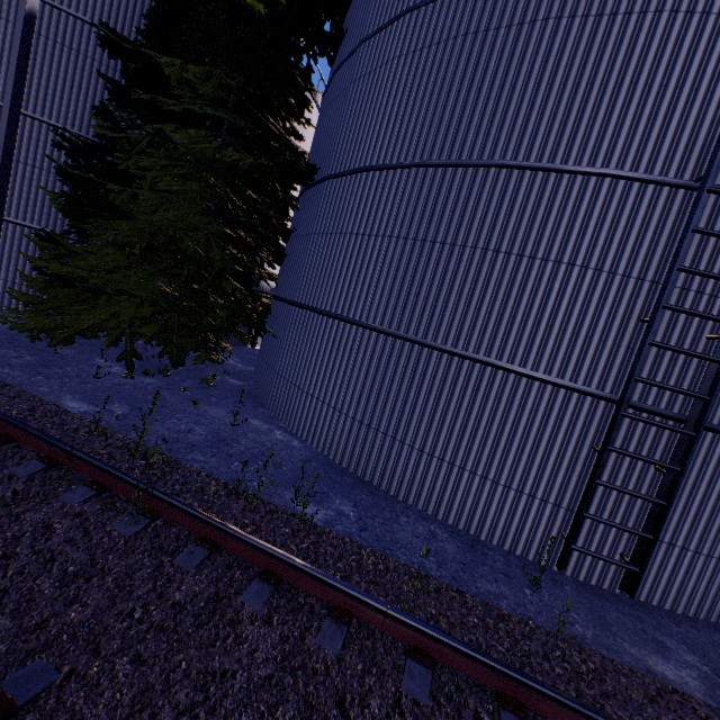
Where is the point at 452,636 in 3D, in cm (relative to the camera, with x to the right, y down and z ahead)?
(84, 250, 326)

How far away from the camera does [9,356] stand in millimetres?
7855

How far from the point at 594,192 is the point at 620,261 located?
108cm

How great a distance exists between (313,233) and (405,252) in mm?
3115

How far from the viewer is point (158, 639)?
2.73 m

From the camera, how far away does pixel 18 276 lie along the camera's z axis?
442 inches

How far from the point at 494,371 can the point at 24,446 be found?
21.7ft

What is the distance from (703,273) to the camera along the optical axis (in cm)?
466

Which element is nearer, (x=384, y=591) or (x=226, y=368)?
(x=384, y=591)

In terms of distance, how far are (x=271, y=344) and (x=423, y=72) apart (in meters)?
6.95

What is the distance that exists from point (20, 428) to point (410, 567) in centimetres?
533

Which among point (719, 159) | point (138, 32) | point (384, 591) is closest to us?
point (384, 591)

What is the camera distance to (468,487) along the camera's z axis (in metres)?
5.96

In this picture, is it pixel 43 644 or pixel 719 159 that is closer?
pixel 43 644

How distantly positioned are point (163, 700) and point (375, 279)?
6221mm

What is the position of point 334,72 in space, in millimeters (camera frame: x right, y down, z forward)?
(-677, -7691, 9633)

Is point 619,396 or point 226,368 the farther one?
point 226,368

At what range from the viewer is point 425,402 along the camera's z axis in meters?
6.27

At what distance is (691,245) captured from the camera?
4984mm

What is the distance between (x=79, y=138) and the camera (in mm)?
8930

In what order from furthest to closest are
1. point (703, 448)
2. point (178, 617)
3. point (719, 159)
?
point (703, 448) → point (719, 159) → point (178, 617)

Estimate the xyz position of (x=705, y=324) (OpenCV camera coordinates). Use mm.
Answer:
(4823, -494, 5020)

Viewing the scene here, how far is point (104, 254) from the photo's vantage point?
34.9 ft
